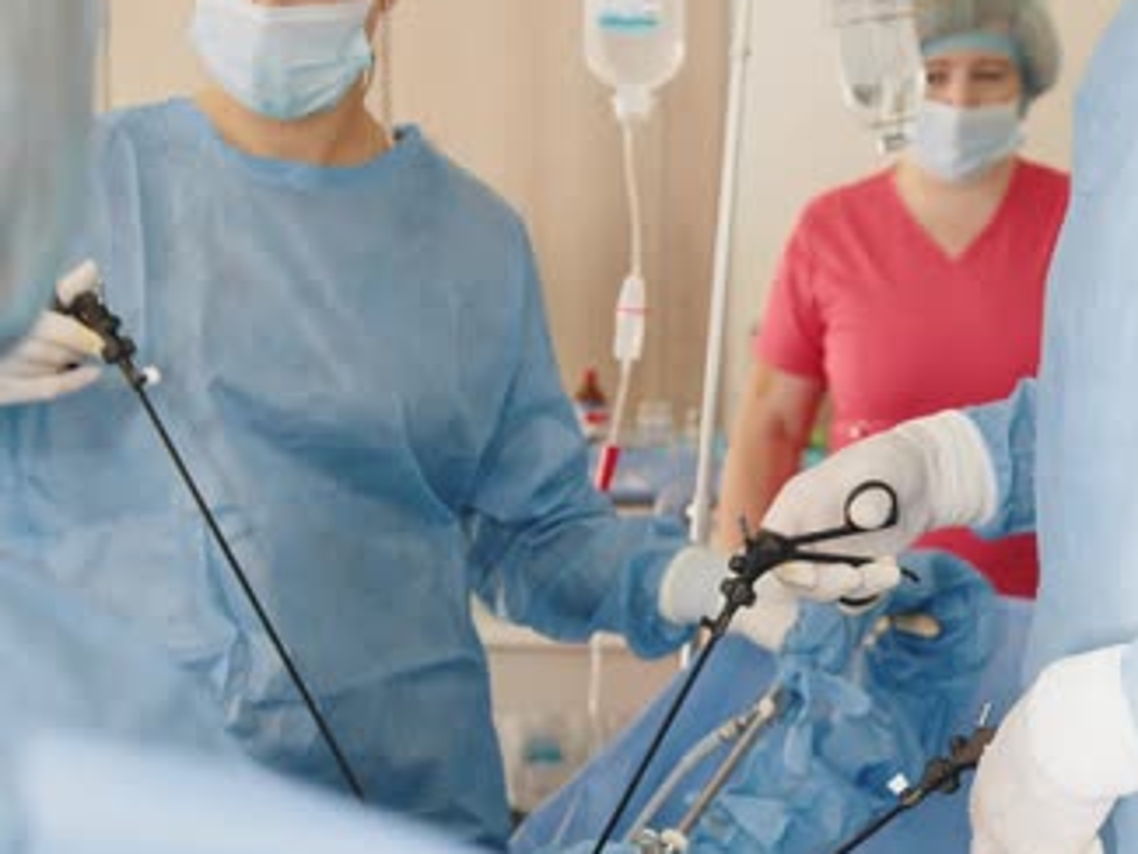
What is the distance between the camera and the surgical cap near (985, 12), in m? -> 3.32 meters
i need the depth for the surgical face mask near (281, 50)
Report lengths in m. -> 2.27 meters
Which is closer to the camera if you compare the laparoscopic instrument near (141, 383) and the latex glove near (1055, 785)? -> the latex glove
